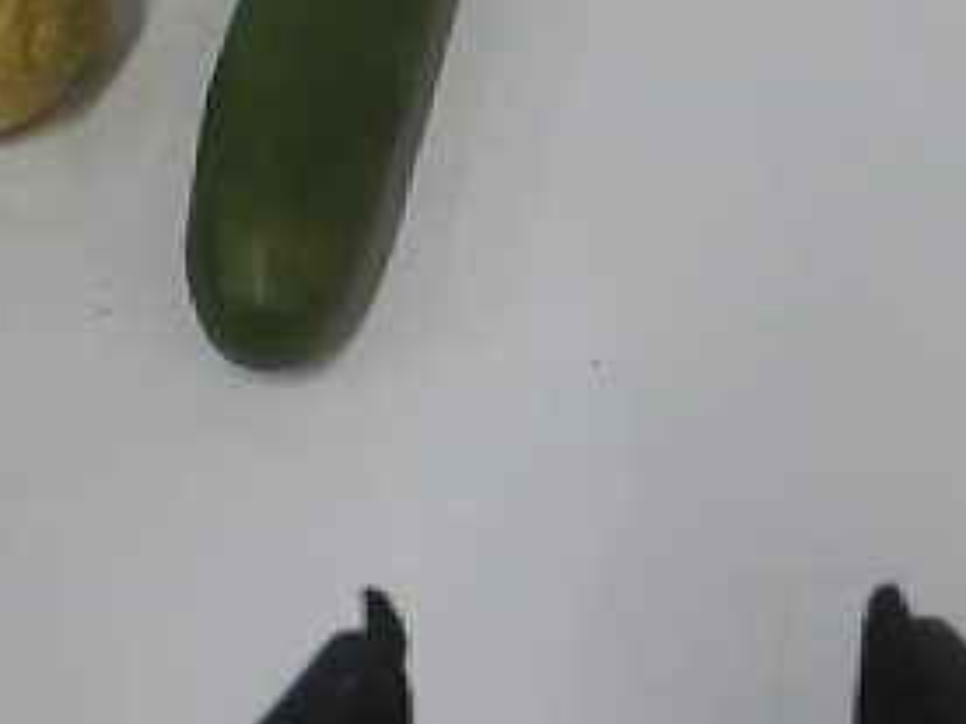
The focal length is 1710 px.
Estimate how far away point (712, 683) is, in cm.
36.0
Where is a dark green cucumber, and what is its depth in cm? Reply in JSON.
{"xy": [320, 85], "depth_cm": 39.5}
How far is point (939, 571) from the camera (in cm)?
37.7
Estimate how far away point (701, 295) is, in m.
0.417
